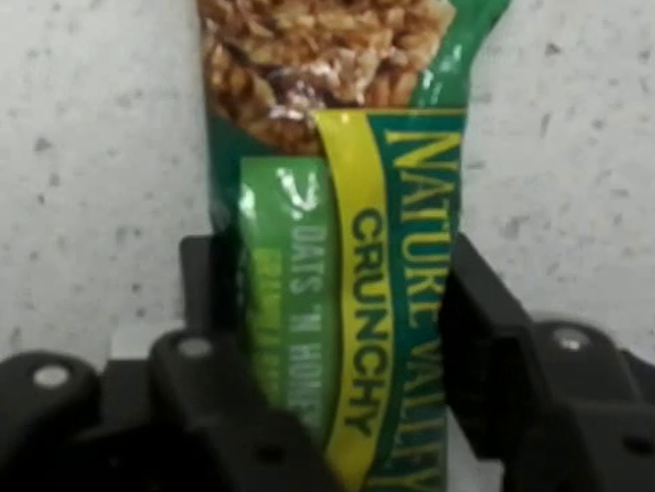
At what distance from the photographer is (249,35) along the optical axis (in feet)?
0.47

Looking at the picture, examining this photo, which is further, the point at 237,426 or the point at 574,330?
the point at 574,330

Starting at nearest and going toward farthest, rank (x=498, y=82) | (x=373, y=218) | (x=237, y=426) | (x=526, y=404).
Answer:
(x=237, y=426)
(x=526, y=404)
(x=373, y=218)
(x=498, y=82)

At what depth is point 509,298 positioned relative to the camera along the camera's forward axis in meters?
0.15

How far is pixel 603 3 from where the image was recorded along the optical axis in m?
0.17

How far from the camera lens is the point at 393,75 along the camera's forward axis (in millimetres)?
147

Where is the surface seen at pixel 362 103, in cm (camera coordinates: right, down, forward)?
(0.5, -2.1, 14.6)

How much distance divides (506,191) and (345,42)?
1.80 inches

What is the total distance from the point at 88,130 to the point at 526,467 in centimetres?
8.9

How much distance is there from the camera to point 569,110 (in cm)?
17.3

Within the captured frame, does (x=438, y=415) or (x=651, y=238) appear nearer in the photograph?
(x=438, y=415)

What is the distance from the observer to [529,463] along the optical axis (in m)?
0.12

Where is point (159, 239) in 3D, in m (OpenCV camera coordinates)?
(-0.030, -0.001, 0.171)

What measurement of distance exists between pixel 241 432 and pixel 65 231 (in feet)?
0.26

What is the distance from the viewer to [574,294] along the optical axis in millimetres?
183

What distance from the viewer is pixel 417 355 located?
15.3 cm

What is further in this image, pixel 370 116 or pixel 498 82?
pixel 498 82

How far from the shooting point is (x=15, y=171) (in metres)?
0.17

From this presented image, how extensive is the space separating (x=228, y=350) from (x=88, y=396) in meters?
0.02

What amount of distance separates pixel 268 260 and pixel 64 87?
0.161 feet

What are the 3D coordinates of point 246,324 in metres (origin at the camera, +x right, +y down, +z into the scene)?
(-0.012, 0.012, 0.149)

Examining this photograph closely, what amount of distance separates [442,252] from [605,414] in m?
0.05

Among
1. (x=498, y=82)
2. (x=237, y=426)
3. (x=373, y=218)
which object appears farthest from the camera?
(x=498, y=82)
